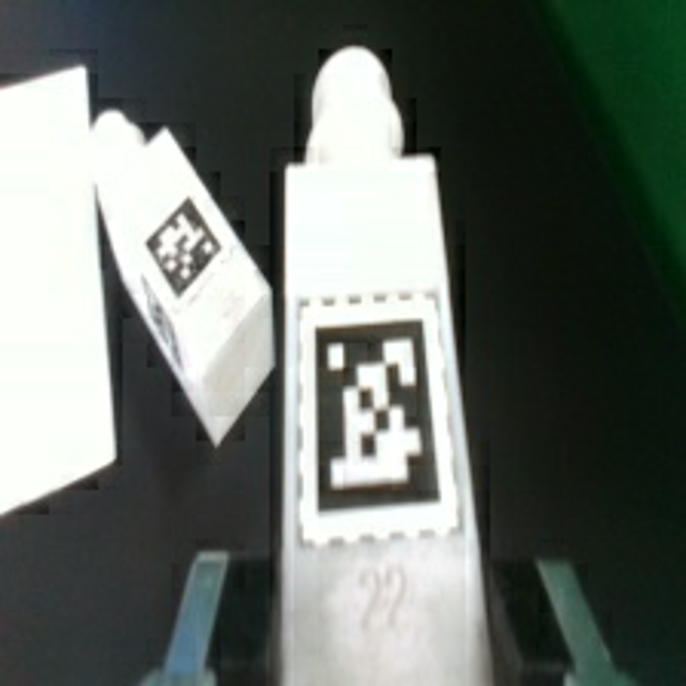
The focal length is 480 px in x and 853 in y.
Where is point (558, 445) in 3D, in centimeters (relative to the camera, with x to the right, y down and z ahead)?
(8.8, 2.5, 20.2)

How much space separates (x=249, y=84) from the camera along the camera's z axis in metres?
0.254

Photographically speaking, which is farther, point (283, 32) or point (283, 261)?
point (283, 32)

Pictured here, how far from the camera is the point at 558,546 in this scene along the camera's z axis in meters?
0.189

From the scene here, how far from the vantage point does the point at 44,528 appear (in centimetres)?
17.4

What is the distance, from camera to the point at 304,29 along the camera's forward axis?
0.893 ft

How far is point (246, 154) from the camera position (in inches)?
9.36

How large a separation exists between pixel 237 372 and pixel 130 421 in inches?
1.80

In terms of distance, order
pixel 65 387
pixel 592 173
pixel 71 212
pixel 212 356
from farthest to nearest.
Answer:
pixel 592 173 → pixel 71 212 → pixel 65 387 → pixel 212 356

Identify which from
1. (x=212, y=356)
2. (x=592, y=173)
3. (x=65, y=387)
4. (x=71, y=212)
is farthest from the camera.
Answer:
(x=592, y=173)

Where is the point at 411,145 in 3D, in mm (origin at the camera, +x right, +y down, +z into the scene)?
(33, -56, 249)

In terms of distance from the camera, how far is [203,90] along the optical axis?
25.0 centimetres

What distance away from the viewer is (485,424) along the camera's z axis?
0.202 metres

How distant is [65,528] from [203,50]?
0.153 m

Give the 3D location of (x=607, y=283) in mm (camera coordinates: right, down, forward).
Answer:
(124, -15, 232)

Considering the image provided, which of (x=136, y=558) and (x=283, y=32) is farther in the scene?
(x=283, y=32)

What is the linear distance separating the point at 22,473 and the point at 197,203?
0.085 metres

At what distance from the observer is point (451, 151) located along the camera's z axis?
25.0 cm

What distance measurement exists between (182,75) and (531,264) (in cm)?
18.4

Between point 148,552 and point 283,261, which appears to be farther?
point 283,261

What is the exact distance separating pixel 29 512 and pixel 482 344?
0.599ft

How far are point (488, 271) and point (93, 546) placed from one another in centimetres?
17.7

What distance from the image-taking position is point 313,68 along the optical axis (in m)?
0.262
